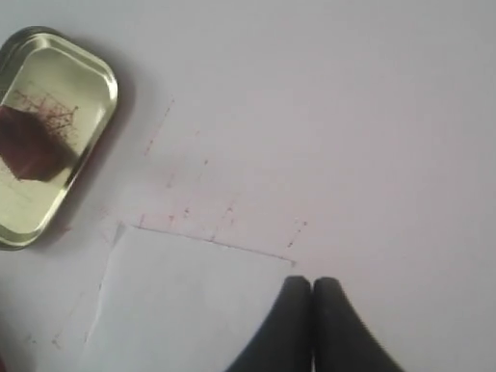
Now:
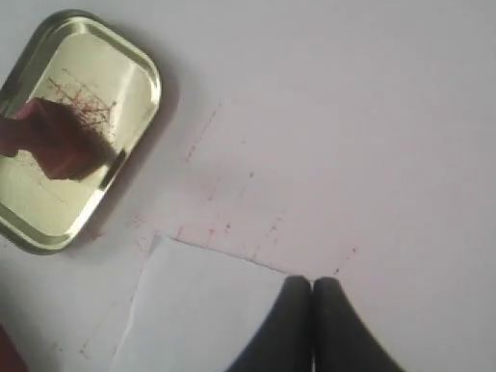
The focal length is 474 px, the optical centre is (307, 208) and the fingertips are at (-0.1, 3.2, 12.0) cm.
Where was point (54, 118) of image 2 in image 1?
[21, 124]
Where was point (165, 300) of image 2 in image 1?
[131, 286]
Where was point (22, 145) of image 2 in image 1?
out of view
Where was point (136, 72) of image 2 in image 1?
[95, 79]
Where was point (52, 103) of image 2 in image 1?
[19, 112]
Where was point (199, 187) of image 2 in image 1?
[158, 177]
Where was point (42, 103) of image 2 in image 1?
[10, 112]
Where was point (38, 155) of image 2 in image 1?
[7, 158]
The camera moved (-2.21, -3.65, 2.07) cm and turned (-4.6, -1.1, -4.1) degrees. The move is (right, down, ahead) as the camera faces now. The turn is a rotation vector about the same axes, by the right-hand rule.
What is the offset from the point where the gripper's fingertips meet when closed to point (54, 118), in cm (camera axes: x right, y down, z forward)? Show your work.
Same point in image 1: (21, 124)
Lens distortion: small
Without the rotation = (21, 124) rotated by (4.6, 1.1, 4.1) degrees = (36, 65)
Parallax in y = 65 - 118 = -53 px
Pixels from centre = 65 - 208 = -143 px
Depth = (focal length * move down - pixels from centre * move ahead) / parallax = (474 * (-3.65) - (-143) * 2.07) / (-53) = (-1730.1 - (-296.01)) / (-53) = -1434.09 / (-53) = 27.1 cm
Right of the camera ≈ -14.3 cm
Down from the camera ≈ -5.1 cm
Offset = (right, down, depth) - fingertips = (-14.3, -5.1, 27.1) - (-0.1, 3.2, 12.0) = (-14.2, -8.3, 15.1) cm
If I closed now, would that point be between the fingertips? no
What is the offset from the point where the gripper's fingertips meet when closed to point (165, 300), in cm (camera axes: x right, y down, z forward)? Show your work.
Same point in image 1: (131, 286)
Lens distortion: small
Without the rotation = (131, 286) rotated by (4.6, 1.1, 4.1) degrees = (139, 235)
Parallax in y = 235 - 300 = -65 px
Pixels from centre = 235 - 208 = 27 px
Depth = (focal length * move down - pixels from centre * move ahead) / parallax = (474 * (-3.65) - 27 * 2.07) / (-65) = (-1730.1 - 55.89) / (-65) = -1785.99 / (-65) = 27.5 cm
Right of the camera = (x - centre x) * depth / focal length = (165 - 307) * 27.5 / 474 = -8.2 cm
Down from the camera = (y - centre y) * depth / focal length = (300 - 208) * 27.5 / 474 = 5.3 cm
Offset = (right, down, depth) - fingertips = (-8.2, 5.3, 27.5) - (-0.1, 3.2, 12.0) = (-8.1, 2.1, 15.5) cm
If I closed now, would that point be between the fingertips? no
